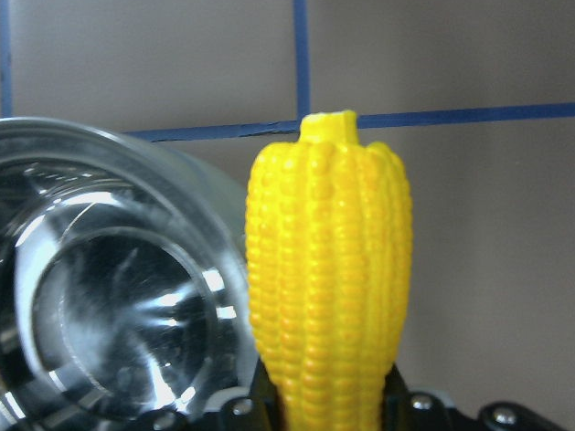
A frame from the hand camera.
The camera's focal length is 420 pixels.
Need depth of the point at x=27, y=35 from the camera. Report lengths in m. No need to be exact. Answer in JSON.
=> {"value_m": 0.34}
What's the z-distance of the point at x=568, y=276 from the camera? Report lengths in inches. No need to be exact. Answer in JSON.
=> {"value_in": 12}
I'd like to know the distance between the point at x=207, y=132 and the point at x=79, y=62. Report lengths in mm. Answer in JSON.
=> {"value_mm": 121}
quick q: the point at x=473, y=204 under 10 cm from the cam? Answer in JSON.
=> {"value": false}
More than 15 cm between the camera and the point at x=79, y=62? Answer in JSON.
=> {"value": true}
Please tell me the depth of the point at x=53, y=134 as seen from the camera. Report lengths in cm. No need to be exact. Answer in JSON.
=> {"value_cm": 21}
